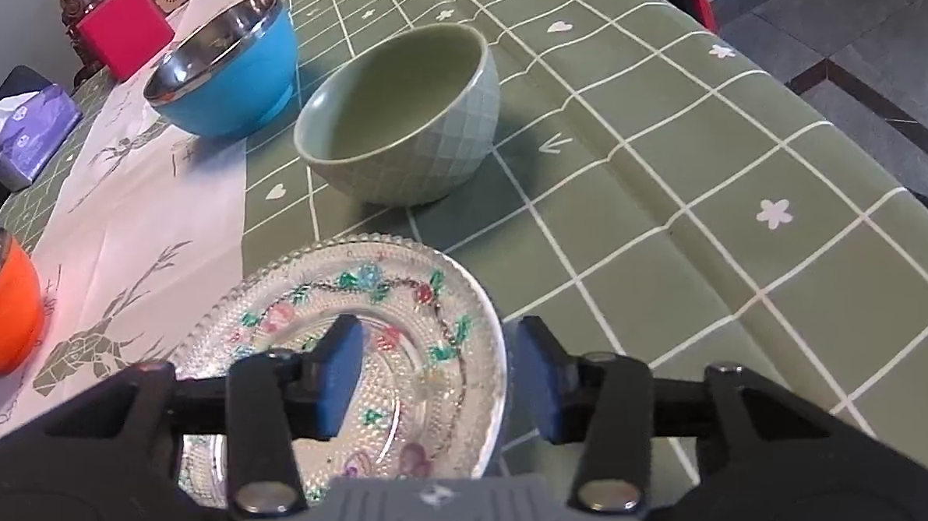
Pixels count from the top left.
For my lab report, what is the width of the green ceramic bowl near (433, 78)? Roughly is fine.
about 9 cm
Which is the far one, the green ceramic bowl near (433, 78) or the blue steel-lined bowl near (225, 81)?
the blue steel-lined bowl
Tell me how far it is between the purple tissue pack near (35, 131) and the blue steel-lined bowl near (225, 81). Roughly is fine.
about 58 cm
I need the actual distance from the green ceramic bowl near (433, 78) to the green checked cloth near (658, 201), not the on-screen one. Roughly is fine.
about 14 cm
